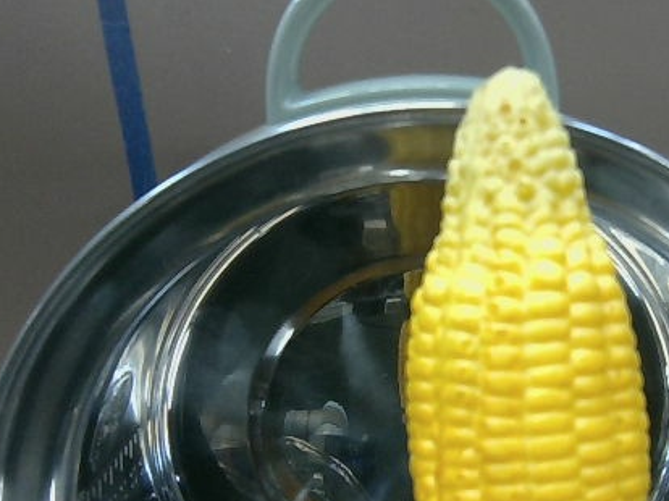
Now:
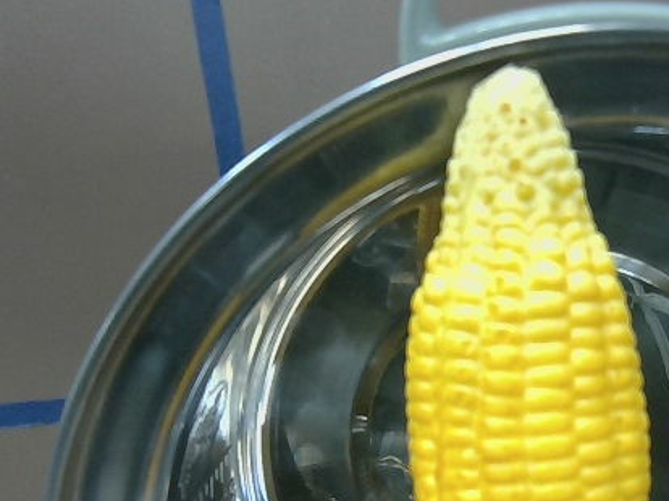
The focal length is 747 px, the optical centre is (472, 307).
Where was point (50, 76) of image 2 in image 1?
out of view
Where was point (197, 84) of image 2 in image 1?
[110, 104]
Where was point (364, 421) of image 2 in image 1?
[261, 402]
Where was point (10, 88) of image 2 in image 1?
out of view
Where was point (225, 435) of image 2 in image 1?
[133, 416]
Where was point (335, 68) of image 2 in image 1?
[235, 92]
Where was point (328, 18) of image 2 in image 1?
[229, 48]
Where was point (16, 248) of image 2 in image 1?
out of view
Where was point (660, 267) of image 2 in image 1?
hidden
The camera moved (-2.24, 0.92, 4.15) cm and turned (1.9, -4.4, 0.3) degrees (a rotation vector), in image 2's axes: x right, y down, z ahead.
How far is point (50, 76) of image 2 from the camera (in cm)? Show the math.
Match in image 1: out of view, so can't triangulate
Estimated depth ≈ 25.6 cm
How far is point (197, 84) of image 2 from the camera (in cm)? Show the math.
Match in image 1: (110, 104)
Lens distortion: small
Without the rotation = (110, 104) rotated by (-1.9, 4.4, -0.3) degrees = (180, 138)
Disparity in y = 138 - 84 = 54 px
Pixels from centre = 138 - 307 = -169 px
Depth = (focal length × move down - pixels from centre × move ahead) / disparity = (747 × 0.92 - (-169) × 4.15) / 54 = (687.24 - (-701.35)) / 54 = 1388.59 / 54 = 25.7 cm
